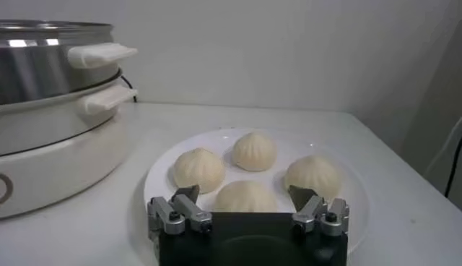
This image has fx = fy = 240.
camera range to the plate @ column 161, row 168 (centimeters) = 36.0
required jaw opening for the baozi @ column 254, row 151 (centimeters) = 7.7
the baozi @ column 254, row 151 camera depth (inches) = 15.1
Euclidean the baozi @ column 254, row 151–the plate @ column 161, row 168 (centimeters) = 14.8
